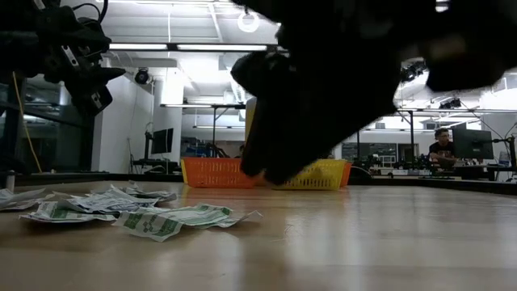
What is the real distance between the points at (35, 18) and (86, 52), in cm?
10.1
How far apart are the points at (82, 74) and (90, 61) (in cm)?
6.5
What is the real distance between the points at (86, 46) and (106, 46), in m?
0.029
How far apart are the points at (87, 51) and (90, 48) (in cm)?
0.5
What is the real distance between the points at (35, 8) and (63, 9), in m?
0.028
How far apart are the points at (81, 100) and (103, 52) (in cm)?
9.3
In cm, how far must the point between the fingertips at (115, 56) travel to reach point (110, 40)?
2.0
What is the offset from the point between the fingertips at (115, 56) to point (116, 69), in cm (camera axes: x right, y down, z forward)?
-0.8, 1.1, 1.7
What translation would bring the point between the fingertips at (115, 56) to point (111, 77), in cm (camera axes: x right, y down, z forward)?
-1.2, 2.3, 1.3
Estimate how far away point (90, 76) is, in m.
0.353
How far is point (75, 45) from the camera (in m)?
0.378
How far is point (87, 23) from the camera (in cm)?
38.6
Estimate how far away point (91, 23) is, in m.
0.391
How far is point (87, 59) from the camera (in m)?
0.413
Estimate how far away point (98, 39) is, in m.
0.314
